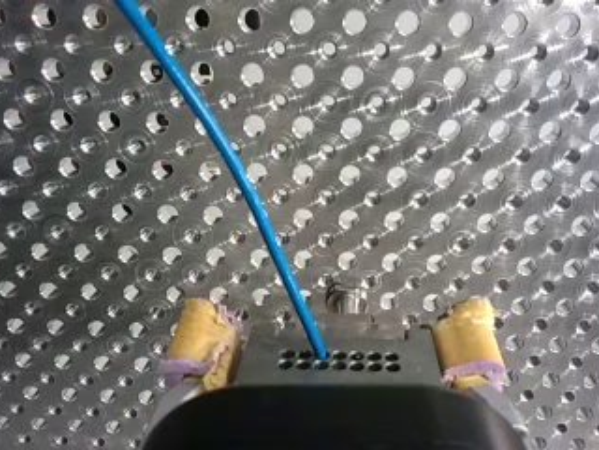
Input: Quick sanity check: the point at (x=577, y=173) more than 400 mm out from the camera? Answer in JSON.
Output: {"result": false}
Input: What distance separates the point at (x=446, y=197) from the camera? [mm] Answer in JSON.
Output: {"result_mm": 238}
Input: Please tell me the depth of the point at (x=191, y=192) as seen from the camera. [mm] Answer in JSON.
Output: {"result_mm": 249}
Input: What's the distance to the point at (x=96, y=19) from the camera position? [mm] Answer in JSON.
Output: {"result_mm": 225}
